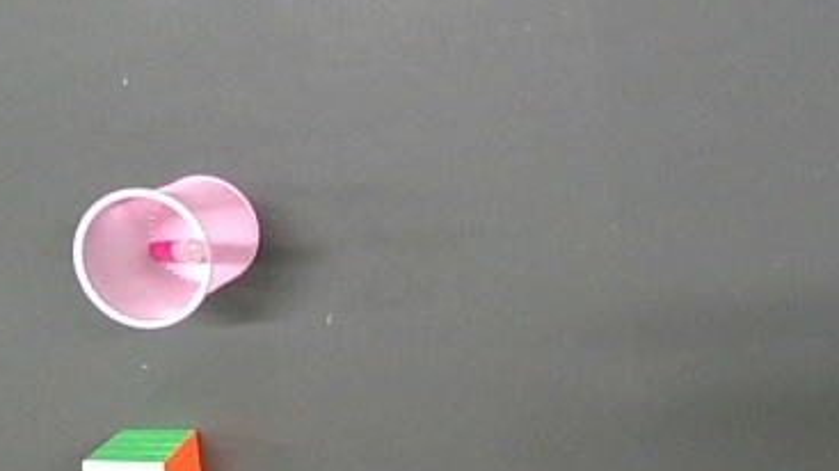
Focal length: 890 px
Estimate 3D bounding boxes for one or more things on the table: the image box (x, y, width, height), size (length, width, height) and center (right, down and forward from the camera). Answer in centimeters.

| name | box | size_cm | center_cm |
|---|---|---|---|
| pink cup | [73, 176, 188, 153] | [9.3, 8.9, 9.6] | [-16.5, 0.7, 62.5] |

